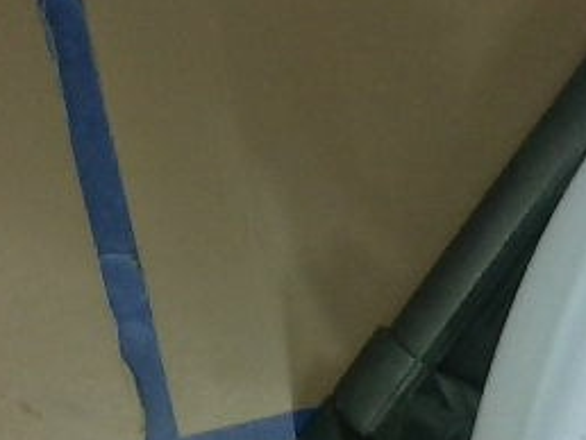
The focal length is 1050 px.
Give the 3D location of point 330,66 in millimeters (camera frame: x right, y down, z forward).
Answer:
(10, -42, 287)

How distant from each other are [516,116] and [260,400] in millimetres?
110

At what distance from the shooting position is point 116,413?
29.9 centimetres

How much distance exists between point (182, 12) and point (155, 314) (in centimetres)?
8.3

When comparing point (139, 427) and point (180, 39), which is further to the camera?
point (139, 427)

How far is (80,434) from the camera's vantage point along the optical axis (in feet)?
0.978

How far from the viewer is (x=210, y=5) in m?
0.278

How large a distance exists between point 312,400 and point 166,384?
0.042m

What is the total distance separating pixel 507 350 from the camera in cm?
14.0

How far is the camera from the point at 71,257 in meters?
0.287

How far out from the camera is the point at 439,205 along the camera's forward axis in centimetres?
30.0

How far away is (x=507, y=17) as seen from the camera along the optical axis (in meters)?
0.291

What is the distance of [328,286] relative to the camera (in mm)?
300

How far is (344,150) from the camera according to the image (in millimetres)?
293

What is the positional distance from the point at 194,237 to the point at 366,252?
49 millimetres

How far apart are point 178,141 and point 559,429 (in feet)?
0.565

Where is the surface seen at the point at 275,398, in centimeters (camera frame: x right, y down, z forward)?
(-0.5, 5.2, 30.5)

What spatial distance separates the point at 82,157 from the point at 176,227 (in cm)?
3.1

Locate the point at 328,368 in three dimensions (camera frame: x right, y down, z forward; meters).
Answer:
(0.010, 0.043, 0.305)
